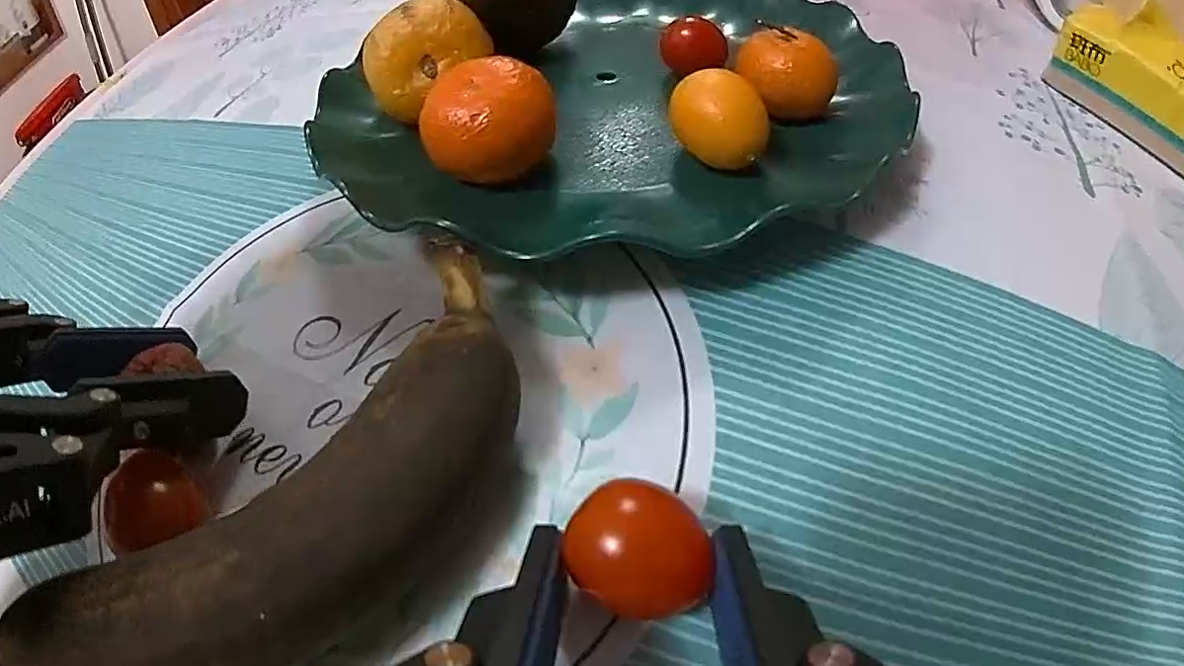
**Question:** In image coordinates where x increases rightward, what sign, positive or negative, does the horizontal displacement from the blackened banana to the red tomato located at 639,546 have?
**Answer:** Positive

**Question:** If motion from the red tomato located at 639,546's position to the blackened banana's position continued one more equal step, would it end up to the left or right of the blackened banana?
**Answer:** Left

